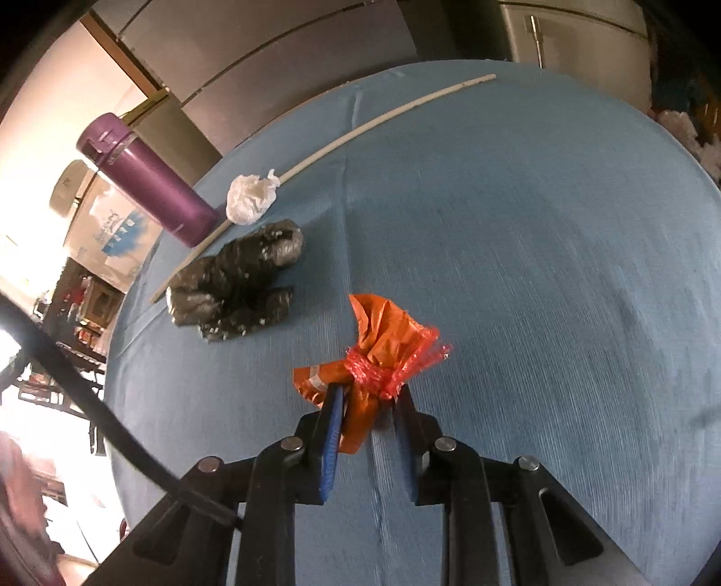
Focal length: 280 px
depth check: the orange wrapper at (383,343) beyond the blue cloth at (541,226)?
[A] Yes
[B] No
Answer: [B]
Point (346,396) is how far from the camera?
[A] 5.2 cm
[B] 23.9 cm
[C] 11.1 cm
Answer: [C]
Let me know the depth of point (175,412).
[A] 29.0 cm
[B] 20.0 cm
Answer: [B]
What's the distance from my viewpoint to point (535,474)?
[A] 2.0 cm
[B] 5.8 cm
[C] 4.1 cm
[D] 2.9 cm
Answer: [B]
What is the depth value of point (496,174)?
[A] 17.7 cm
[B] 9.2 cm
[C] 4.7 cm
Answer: [A]
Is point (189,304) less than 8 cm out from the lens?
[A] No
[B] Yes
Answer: [A]
